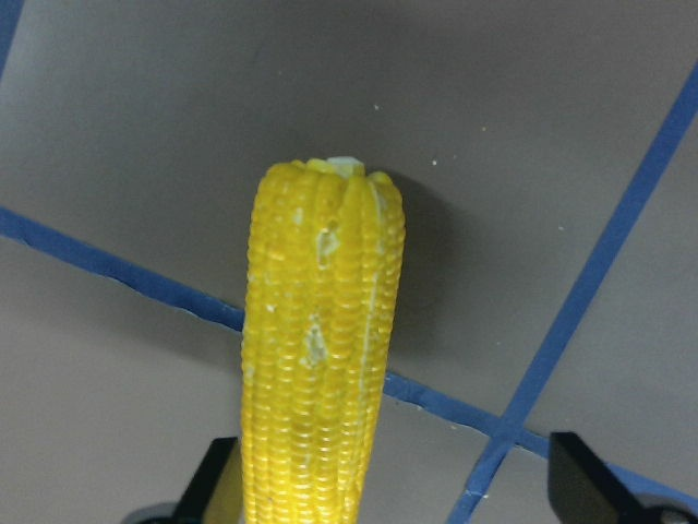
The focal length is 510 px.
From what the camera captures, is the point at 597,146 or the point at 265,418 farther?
the point at 597,146

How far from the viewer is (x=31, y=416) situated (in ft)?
0.699

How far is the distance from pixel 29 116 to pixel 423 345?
17.4 centimetres

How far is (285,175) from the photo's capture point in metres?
0.159

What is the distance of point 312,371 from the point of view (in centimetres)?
16.2

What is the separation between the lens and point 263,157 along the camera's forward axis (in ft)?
0.631

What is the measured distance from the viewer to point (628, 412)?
22.6 centimetres

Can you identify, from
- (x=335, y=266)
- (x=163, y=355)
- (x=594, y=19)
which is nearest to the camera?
(x=335, y=266)

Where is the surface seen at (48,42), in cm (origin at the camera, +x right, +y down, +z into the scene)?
(-11.0, -7.8, 18.0)

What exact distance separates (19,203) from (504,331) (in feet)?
0.650

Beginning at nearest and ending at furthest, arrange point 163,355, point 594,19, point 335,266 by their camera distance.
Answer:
1. point 335,266
2. point 594,19
3. point 163,355

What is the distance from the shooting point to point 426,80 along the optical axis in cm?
18.7

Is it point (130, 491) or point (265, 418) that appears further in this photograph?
point (130, 491)

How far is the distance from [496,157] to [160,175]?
12.8cm

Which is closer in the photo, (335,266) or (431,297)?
(335,266)

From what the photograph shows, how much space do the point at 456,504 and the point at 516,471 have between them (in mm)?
31

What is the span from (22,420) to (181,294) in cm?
9.0

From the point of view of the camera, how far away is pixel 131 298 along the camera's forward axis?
0.202 meters

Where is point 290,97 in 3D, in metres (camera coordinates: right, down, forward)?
(-0.025, -0.060, 0.187)

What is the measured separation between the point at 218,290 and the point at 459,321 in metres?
0.099

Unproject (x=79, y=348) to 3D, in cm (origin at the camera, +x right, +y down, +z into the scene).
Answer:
(-11.3, 3.5, 20.7)

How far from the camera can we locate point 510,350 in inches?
8.49

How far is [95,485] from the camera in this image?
0.724ft
